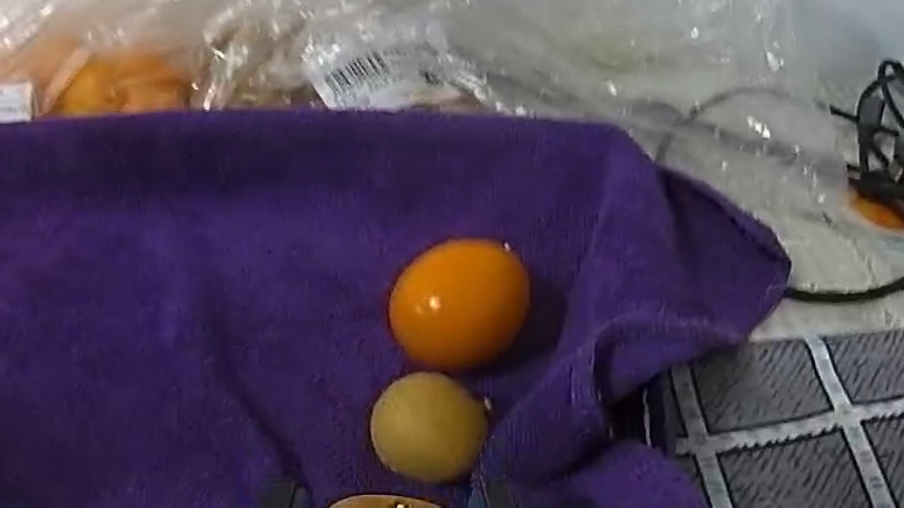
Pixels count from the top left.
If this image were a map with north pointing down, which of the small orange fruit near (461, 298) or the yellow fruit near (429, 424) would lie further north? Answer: the yellow fruit
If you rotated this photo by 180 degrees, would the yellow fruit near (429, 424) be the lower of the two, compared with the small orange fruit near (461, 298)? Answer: no
